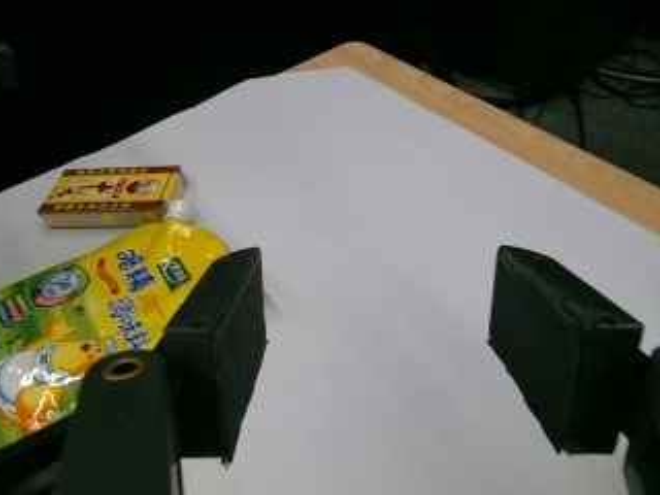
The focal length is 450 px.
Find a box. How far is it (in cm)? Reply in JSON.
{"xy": [114, 196], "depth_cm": 40.6}
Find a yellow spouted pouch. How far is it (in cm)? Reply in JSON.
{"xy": [89, 310], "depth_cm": 33.3}
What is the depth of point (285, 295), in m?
0.35
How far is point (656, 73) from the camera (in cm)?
167.8
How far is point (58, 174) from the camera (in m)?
0.47
